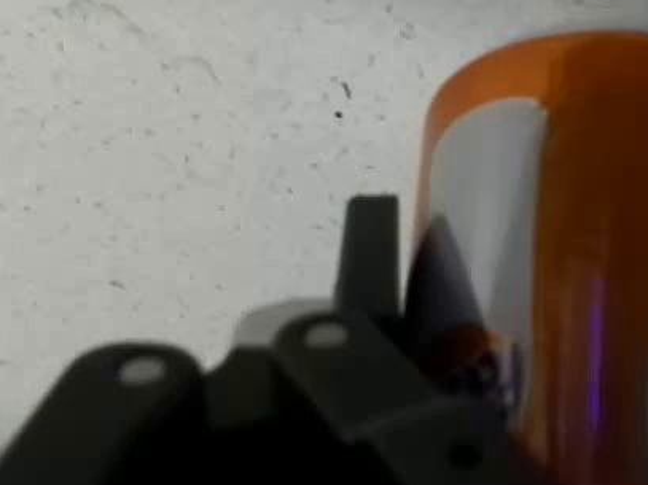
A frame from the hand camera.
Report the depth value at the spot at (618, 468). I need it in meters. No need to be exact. 0.13 m
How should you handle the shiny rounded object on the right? Close your gripper around its sides gently and evenly so that it doesn't slip, roll or get dented.
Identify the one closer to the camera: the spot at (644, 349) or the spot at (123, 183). the spot at (644, 349)
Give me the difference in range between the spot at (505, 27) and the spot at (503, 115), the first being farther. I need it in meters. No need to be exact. 0.13 m
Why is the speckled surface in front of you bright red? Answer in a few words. It isn't red; it's whitish-grey.
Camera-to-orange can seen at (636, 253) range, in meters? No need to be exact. 0.14 m
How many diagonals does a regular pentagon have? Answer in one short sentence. A regular pentagon has five diagonals.
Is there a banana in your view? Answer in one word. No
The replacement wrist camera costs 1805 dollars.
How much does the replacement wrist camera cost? The replacement wrist camera costs 1805 dollars.
